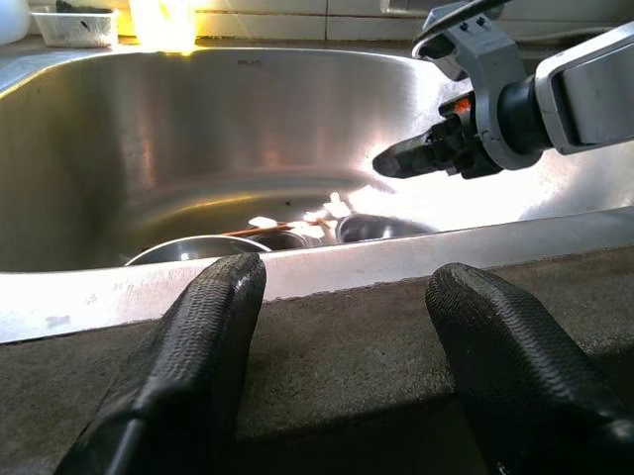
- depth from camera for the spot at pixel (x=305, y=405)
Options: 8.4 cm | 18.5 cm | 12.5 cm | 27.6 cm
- 8.4 cm
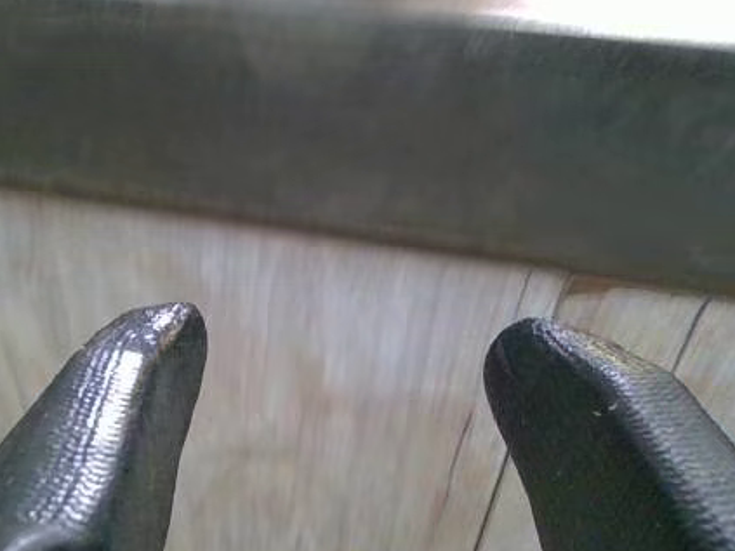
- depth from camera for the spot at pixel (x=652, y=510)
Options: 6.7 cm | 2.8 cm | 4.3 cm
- 6.7 cm
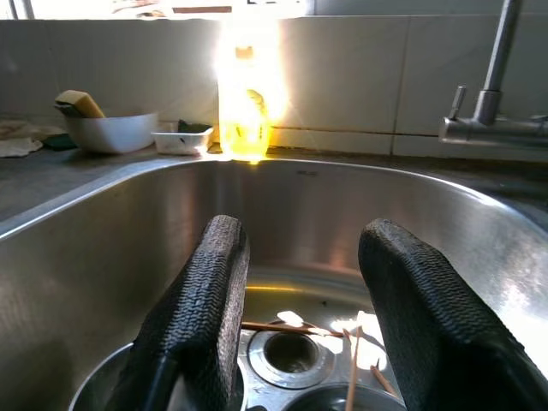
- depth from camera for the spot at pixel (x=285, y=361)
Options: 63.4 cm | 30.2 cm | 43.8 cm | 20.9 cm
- 43.8 cm
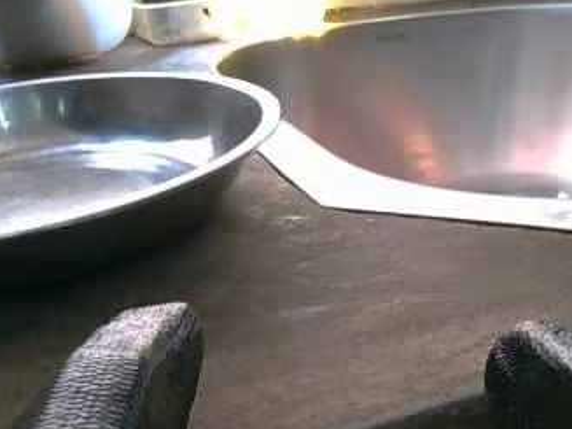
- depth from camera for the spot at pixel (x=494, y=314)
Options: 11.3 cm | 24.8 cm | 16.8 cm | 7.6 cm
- 16.8 cm
